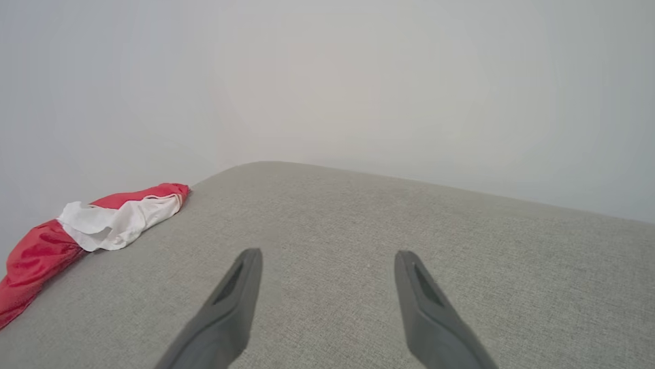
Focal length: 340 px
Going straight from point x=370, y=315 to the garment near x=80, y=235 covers 0.39 m.
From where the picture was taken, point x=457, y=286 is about 0.26 m away.
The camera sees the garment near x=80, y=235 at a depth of 0.42 m.
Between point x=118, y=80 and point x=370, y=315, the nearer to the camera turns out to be point x=370, y=315.
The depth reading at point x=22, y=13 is 0.67 m.
